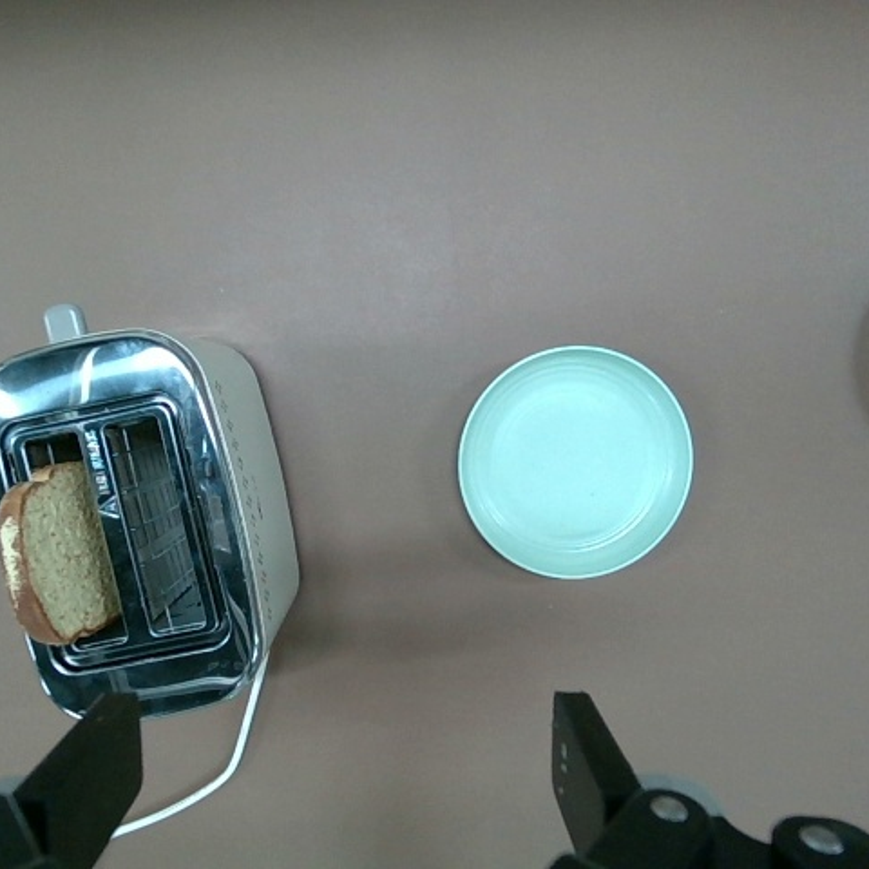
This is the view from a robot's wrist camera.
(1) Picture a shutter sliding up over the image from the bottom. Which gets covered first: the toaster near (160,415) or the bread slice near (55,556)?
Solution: the bread slice
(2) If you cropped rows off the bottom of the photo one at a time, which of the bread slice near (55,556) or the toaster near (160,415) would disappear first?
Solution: the bread slice
